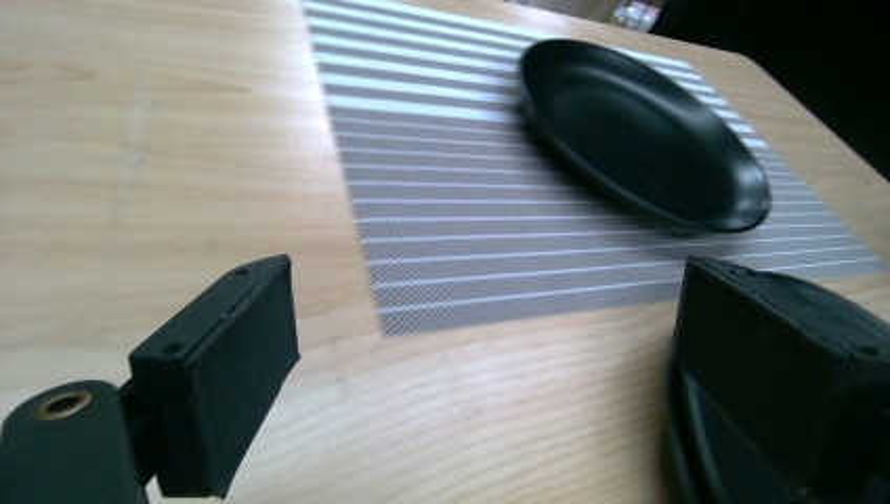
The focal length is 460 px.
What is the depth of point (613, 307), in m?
0.25
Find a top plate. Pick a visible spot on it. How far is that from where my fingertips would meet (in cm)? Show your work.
Where the fingertips would meet: at (484, 282), depth ≈ 11.4 cm
Top plate: at (643, 141), depth ≈ 36.5 cm
Forward = object depth - fingertip depth = 36.5 - 11.4 = 25.1 cm
Right of the fingertips ≈ 14.9 cm
Down from the fingertips ≈ -9.6 cm
Distance = √(forward² + right² + down²) = √(25.1² + 14.9² + (-9.6)²) = 30.7 cm
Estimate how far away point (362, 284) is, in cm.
20.5
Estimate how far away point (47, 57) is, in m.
0.22
